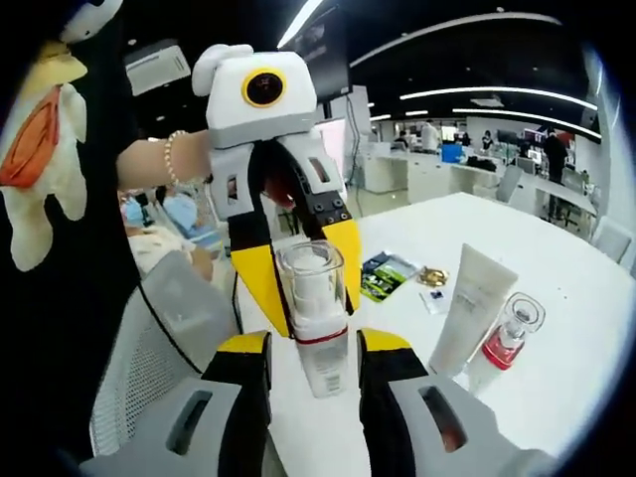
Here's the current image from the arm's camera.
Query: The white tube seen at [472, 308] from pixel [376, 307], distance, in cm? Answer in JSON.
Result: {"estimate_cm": 22.6}
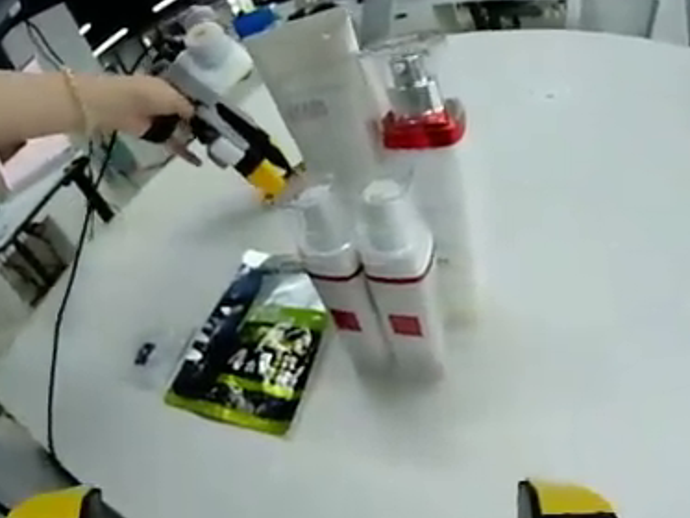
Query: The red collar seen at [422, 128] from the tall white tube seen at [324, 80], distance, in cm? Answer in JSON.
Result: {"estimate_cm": 5.2}
